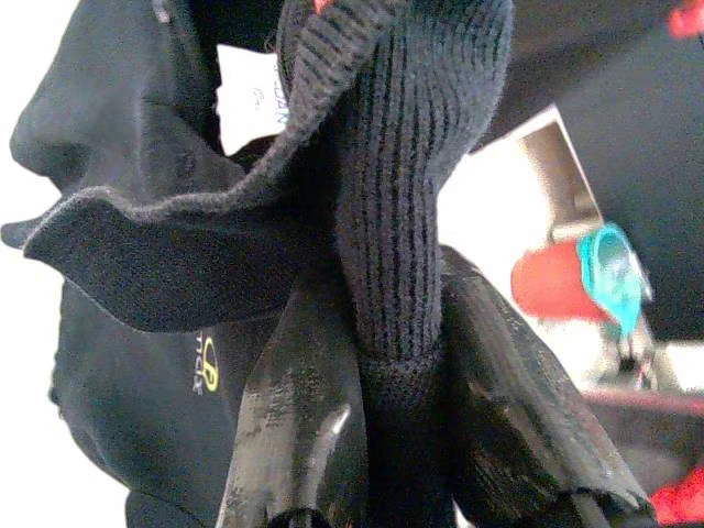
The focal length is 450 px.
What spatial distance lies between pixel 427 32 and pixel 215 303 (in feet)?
0.251

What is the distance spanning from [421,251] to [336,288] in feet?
0.056

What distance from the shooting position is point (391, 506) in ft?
0.217

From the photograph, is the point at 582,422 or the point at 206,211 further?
the point at 206,211

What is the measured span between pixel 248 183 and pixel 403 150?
0.083ft

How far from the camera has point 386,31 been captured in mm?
55

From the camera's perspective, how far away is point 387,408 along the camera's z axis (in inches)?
2.49

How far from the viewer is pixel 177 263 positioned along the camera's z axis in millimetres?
97

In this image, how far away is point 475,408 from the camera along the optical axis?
57 millimetres

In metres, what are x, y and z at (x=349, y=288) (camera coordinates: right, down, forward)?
(0.000, 0.004, 0.066)

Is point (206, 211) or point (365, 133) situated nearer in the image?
point (365, 133)

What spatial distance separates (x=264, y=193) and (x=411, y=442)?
0.043 meters

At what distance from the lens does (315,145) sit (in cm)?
6.3

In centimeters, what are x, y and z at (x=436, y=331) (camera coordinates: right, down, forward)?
(1.2, 1.0, 6.4)

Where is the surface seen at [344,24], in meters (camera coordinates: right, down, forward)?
(-0.001, -0.029, 0.055)

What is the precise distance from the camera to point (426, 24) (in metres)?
0.057

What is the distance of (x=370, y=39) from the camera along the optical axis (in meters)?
0.054

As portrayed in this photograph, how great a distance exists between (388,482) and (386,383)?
0.051ft

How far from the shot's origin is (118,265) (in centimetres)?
9.6
